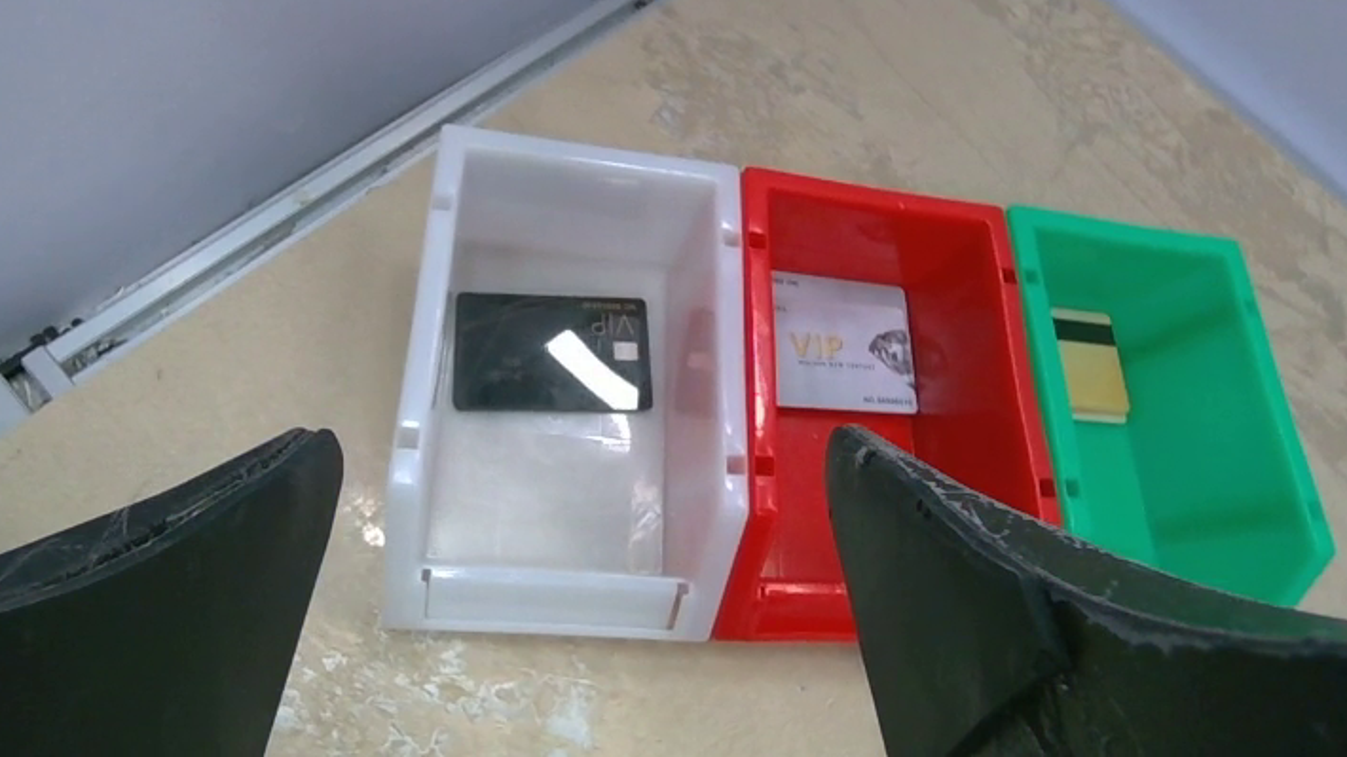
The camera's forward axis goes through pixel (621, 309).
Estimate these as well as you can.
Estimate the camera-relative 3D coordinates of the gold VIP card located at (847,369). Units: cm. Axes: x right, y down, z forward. (10.5, 2.8, 38.1)
